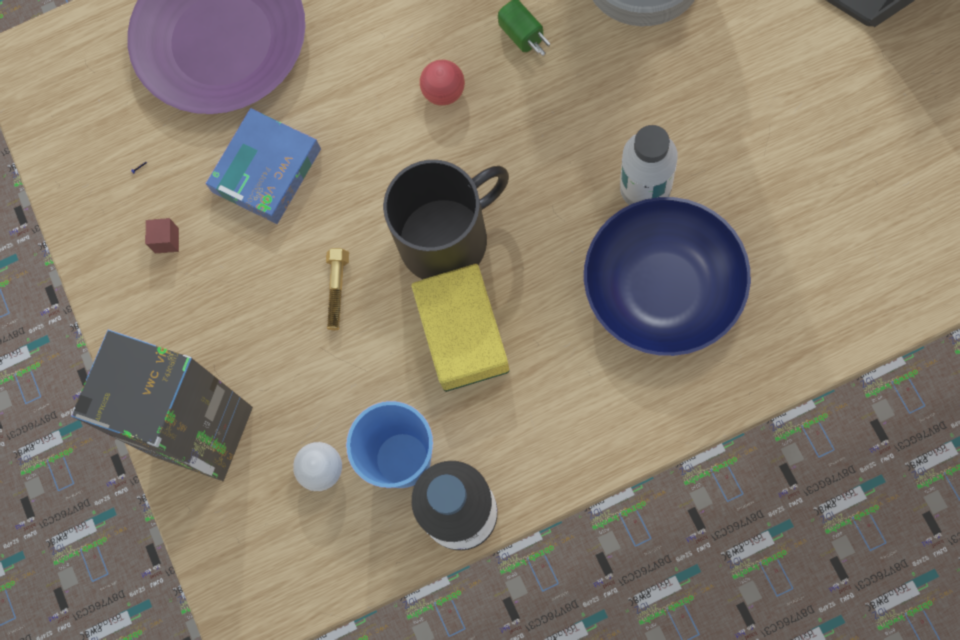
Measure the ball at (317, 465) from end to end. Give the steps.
Physical size ~ 4.1 cm
Edge pixels: (300, 483), (334, 449)
Apparent size = sqrt((334 - 300)**2 + (483 - 449)**2) = 48 px
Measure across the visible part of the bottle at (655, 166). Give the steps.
Physical size ~ 4.6 cm
Edge pixels: (622, 163), (675, 168)
Apparent size = sqrt((675 - 622)**2 + (168 - 163)**2) = 53 px
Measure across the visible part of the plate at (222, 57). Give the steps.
Physical size ~ 16.7 cm
Edge pixels: (129, 57), (298, 57)
Apparent size = 298 - 129 = 169 px
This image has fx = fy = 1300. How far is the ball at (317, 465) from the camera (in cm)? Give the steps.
Depth = focal length * physical size / apparent size = 1300 * 4.1 / 48 = 111.0 cm
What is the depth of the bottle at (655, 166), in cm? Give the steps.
Depth = focal length * physical size / apparent size = 1300 * 4.6 / 53 = 112.8 cm
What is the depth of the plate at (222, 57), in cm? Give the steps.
Depth = focal length * physical size / apparent size = 1300 * 16.7 / 169 = 128.5 cm
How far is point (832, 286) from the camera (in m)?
1.174
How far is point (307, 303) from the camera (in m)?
1.206
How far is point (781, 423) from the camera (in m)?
2.012
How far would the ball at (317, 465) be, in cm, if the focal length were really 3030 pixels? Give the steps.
Depth = focal length * physical size / apparent size = 3030 * 4.1 / 48 = 258.8 cm
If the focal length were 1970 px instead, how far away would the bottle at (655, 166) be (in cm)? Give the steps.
Depth = focal length * physical size / apparent size = 1970 * 4.6 / 53 = 171.0 cm
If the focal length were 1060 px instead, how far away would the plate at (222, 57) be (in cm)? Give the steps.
Depth = focal length * physical size / apparent size = 1060 * 16.7 / 169 = 104.7 cm
